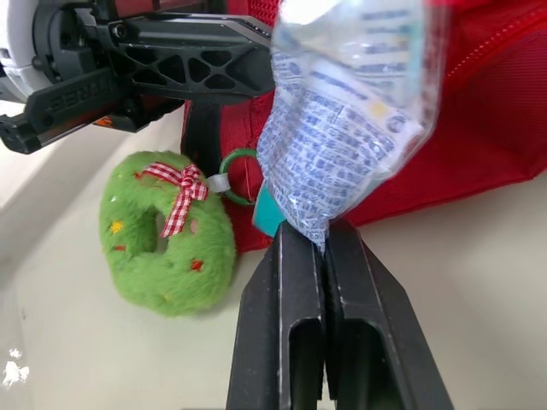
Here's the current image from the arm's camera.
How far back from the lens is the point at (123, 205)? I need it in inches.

~5.8 inches

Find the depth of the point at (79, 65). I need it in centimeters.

~12.2 centimeters

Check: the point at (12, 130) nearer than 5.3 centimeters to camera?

No

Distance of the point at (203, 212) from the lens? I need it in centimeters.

~13.1 centimeters

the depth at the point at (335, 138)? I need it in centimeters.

~6.7 centimeters

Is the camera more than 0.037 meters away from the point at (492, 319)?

Yes

